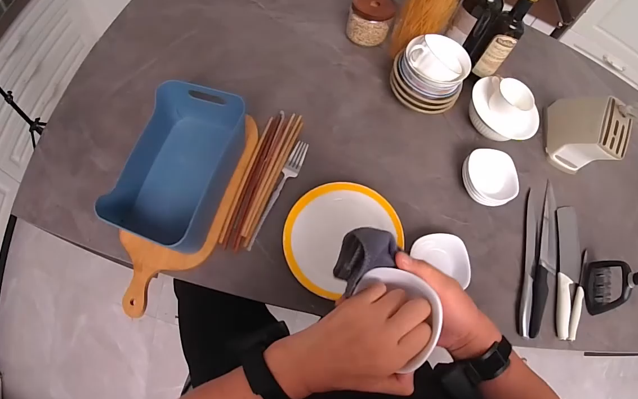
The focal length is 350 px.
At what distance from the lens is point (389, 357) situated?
0.28 meters

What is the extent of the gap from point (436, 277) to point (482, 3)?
49.9cm

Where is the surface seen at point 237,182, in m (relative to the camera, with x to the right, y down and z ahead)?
(-0.132, -0.029, 0.552)

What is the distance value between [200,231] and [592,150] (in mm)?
738

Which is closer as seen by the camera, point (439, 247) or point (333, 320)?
point (333, 320)

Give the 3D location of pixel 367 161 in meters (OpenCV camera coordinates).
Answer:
(0.082, -0.065, 0.586)

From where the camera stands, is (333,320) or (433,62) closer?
(333,320)

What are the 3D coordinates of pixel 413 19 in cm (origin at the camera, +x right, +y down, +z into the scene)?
(16.2, -34.1, 57.0)

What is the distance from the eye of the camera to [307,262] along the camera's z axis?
487 millimetres

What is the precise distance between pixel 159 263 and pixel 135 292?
0.208 ft

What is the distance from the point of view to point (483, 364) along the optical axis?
32.3 cm

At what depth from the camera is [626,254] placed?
0.54 meters

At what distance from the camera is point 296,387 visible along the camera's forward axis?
28.6 centimetres

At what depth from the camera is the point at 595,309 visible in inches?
19.33

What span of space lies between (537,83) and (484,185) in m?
0.44

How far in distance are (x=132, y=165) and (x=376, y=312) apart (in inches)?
16.84

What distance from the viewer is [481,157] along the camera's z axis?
1.778 ft

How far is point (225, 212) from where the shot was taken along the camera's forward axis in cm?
53.2

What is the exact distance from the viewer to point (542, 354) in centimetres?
122.5

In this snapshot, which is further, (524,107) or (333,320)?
(524,107)

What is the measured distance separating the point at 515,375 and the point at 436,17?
23.44 inches
